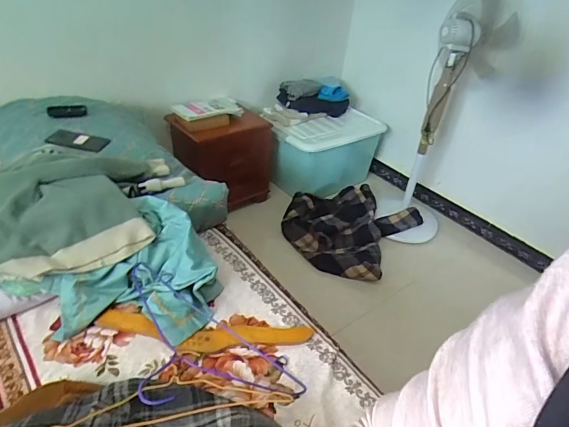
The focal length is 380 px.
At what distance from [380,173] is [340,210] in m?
0.47

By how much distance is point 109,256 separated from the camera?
87.0 centimetres

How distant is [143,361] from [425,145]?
1.49m

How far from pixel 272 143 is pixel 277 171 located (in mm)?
174

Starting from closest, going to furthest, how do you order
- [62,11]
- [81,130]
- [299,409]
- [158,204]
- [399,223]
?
[299,409]
[158,204]
[81,130]
[62,11]
[399,223]

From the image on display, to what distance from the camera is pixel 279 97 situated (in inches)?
85.43

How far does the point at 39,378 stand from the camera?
758 mm

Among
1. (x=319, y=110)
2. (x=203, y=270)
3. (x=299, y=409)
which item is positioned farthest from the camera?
(x=319, y=110)

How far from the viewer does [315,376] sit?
2.502 ft

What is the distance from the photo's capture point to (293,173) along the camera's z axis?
6.732 ft

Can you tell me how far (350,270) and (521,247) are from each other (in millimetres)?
888

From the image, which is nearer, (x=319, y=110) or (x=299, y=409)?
(x=299, y=409)

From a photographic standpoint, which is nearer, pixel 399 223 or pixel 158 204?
pixel 158 204

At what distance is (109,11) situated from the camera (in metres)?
1.49

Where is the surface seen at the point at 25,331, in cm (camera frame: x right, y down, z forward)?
(-55.3, 25.3, 85.6)

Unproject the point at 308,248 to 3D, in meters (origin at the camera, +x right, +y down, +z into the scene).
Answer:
(0.116, 0.167, 1.806)

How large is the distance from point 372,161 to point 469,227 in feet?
2.22

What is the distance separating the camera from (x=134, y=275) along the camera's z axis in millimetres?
892

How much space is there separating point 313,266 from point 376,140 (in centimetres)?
89.3

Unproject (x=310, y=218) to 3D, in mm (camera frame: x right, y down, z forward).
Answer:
(141, 25, 1987)

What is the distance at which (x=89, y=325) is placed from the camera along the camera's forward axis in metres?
0.85

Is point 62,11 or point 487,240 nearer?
point 62,11

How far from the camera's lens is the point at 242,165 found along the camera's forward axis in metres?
1.88
